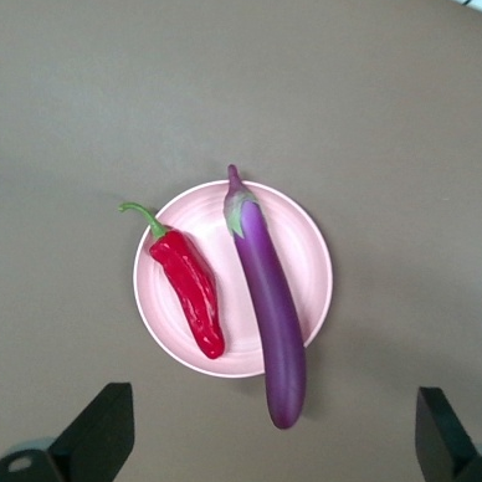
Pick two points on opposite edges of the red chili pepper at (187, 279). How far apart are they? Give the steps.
Physical size ≈ 15.3 cm
Endpoints: (148, 210), (224, 343)
Size in the image = sqrt((224 - 148)^2 + (343 - 210)^2) = 153 px
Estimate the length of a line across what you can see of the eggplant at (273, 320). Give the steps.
Physical size ≈ 23.0 cm
Endpoints: (243, 183), (296, 422)
Size in the image = sqrt((296 - 243)^2 + (422 - 183)^2) = 245 px
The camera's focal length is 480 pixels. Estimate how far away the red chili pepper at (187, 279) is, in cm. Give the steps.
Depth = focal length * physical size / size in the image = 480 * 15.3 / 153 = 48.0 cm
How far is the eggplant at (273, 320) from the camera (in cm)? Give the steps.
Depth = focal length * physical size / size in the image = 480 * 23.0 / 245 = 45.1 cm
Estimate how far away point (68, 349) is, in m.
0.511
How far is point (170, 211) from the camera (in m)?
0.485
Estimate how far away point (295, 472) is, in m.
0.511
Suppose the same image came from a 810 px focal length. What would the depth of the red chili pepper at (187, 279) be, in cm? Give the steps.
Depth = focal length * physical size / size in the image = 810 * 15.3 / 153 = 81.0 cm
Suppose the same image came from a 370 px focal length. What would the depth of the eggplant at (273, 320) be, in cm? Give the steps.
Depth = focal length * physical size / size in the image = 370 * 23.0 / 245 = 34.7 cm
